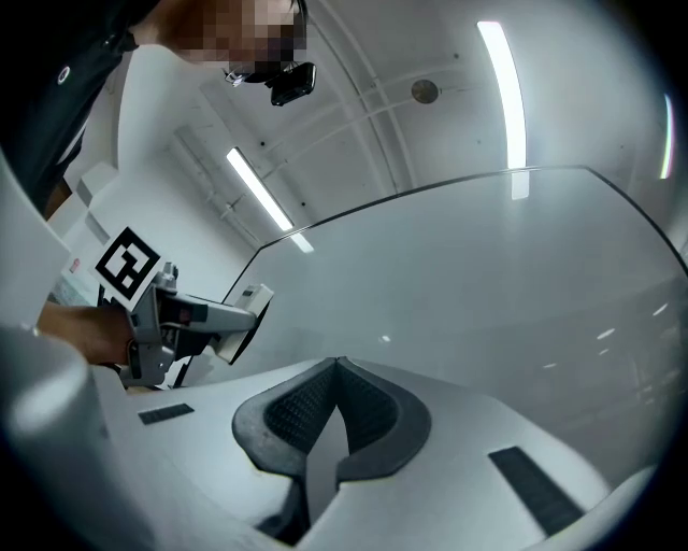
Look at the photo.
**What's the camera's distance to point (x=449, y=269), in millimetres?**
around 199 mm

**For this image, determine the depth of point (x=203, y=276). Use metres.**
around 2.121 m

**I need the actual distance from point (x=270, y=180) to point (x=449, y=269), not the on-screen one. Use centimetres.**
around 277.8 cm

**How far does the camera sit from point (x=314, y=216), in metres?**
around 2.611 m

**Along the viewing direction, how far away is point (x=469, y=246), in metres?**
around 0.205 m

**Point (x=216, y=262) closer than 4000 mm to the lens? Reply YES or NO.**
YES

